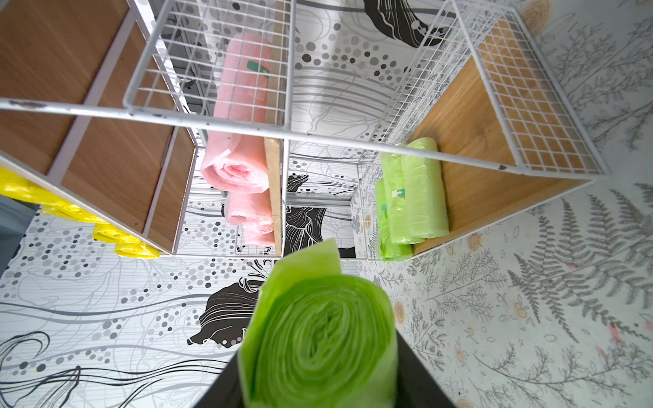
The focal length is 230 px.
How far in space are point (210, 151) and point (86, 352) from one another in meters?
0.725

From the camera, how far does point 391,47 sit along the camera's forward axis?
40.7 centimetres

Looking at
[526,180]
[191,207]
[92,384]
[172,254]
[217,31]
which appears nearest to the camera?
[526,180]

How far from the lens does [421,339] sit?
0.391 m

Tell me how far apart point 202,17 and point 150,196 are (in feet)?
0.898

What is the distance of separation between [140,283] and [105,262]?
0.368 ft

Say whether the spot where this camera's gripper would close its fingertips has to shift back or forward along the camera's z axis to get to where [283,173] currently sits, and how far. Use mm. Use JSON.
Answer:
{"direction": "forward", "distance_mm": 67}

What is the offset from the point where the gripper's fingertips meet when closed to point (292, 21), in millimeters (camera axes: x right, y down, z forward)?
(-22, -173, 69)

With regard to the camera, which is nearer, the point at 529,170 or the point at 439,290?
the point at 529,170

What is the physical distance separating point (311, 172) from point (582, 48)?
58.5 cm

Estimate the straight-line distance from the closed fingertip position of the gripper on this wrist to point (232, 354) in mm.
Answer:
653

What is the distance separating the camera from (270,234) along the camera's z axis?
340 millimetres

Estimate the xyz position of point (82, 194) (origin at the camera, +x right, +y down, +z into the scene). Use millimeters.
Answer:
(-195, -7, 185)

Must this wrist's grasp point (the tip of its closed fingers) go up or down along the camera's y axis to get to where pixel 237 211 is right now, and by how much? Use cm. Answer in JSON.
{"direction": "up", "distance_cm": 4.4}

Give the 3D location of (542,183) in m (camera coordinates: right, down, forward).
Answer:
(0.199, -0.018, 0.208)

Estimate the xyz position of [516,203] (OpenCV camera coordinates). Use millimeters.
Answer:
(195, 0, 231)

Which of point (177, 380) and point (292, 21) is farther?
point (177, 380)

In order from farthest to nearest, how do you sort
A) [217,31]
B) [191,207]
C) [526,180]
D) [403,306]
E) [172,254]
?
1. [191,207]
2. [403,306]
3. [217,31]
4. [172,254]
5. [526,180]

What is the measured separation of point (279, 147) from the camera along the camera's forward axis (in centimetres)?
13.5

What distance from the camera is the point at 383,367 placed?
6.7 cm

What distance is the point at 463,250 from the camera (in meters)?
0.311

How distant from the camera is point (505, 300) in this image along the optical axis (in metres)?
0.250

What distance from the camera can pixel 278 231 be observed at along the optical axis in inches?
10.50

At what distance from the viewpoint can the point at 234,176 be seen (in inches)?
7.58

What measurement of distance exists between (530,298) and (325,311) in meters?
0.262

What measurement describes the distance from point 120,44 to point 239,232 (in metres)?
0.583
